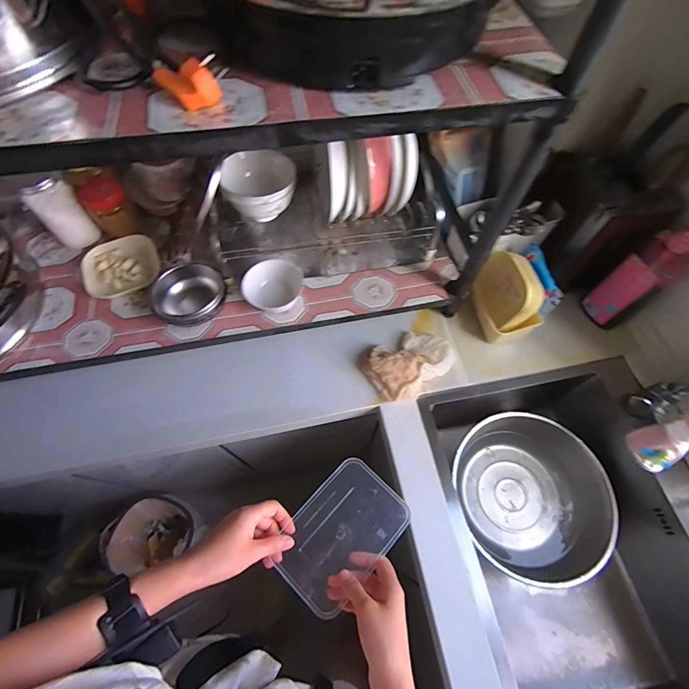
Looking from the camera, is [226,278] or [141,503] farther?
[141,503]

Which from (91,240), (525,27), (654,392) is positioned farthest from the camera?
(91,240)

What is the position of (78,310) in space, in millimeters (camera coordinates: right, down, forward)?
(-492, -62, 678)

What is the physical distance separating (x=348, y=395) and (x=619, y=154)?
658 mm

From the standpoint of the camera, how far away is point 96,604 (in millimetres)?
350

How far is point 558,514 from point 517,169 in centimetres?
71.2

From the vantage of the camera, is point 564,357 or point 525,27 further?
point 564,357

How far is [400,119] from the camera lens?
367 mm

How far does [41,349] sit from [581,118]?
1.041m

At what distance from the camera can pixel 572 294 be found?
81.7cm

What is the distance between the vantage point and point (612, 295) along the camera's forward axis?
73.1 cm

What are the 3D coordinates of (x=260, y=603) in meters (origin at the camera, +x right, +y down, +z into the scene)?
(-0.269, 0.826, 1.169)

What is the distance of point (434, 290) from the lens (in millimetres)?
718

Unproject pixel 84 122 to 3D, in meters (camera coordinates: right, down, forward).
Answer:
(-0.246, -0.211, 0.346)

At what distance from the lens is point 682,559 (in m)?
0.785

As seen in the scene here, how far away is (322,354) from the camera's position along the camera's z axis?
696mm

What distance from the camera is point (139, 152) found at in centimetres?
33.8

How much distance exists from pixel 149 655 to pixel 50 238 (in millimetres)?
803

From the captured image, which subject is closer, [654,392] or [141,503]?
[654,392]

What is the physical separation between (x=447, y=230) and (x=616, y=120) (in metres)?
0.319

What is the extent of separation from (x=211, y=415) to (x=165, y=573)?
12.85 inches

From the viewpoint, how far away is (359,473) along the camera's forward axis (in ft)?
1.665

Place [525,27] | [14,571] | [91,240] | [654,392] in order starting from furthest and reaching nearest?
[14,571], [91,240], [654,392], [525,27]
